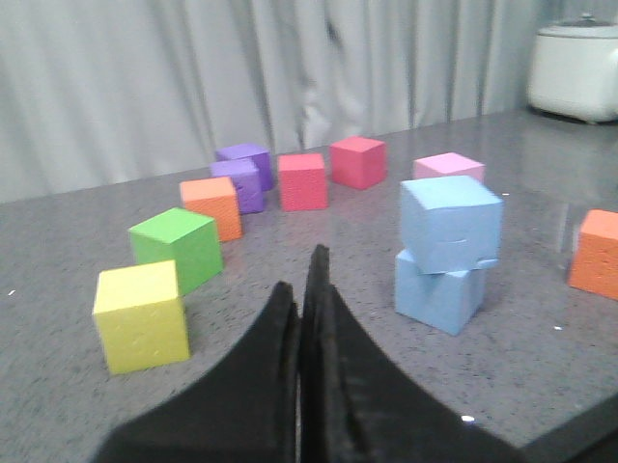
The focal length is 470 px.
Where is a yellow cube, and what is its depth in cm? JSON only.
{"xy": [138, 313], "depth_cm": 35.4}
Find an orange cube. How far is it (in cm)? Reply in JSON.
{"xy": [595, 260], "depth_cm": 43.3}
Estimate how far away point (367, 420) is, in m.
0.063
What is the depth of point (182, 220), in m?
0.480
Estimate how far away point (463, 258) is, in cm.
37.8
